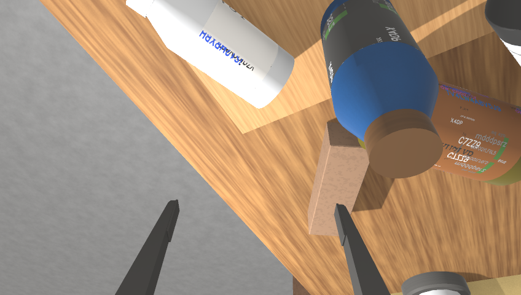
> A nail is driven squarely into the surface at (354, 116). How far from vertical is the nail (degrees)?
about 64°
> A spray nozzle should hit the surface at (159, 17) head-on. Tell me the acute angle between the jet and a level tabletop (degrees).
about 64°
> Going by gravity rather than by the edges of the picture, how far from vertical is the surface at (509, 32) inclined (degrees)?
about 24°
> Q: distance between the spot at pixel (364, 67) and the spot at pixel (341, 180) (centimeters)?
about 16.7 centimeters
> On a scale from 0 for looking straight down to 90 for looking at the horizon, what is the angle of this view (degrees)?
about 43°
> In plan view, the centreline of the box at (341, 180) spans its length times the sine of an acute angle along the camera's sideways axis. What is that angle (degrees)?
about 2°
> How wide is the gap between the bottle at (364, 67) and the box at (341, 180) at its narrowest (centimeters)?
about 6.3 centimeters
